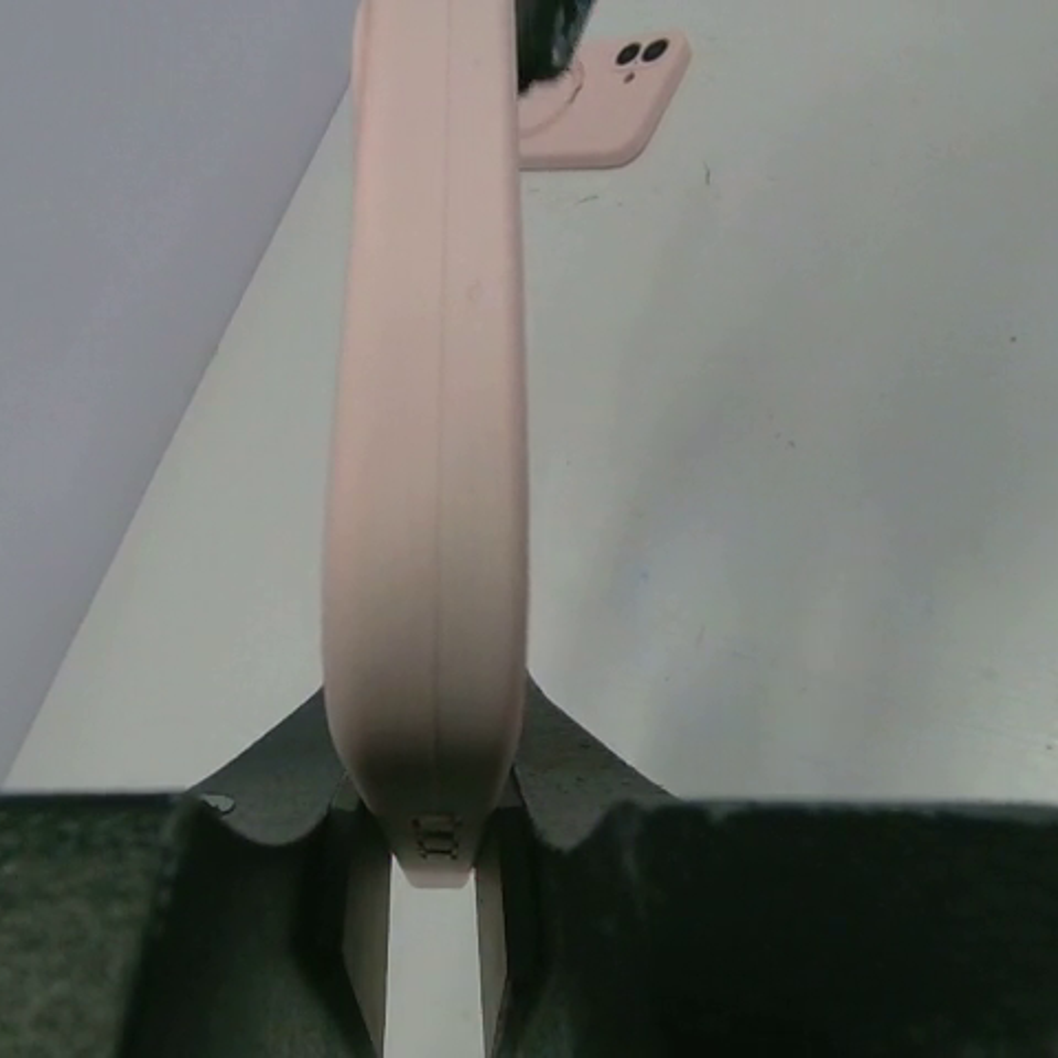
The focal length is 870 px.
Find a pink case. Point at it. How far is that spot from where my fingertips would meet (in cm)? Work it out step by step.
Where the fingertips would meet: pixel (435, 642), depth ≈ 14.9 cm
Pink case: pixel (428, 483), depth ≈ 6.2 cm
Ahead = object depth − fingertip depth = 6.2 − 14.9 = -8.7 cm
Right of the fingertips ≈ 0.0 cm
Down from the fingertips ≈ -2.1 cm
Straight-line distance = √(ahead² + right² + down²) = √((-8.7)² + 0.0² + (-2.1)²) = 8.9 cm
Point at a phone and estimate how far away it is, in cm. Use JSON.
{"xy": [585, 120], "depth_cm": 47.6}
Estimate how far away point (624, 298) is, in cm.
41.4
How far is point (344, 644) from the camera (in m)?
0.06
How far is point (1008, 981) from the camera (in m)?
0.03
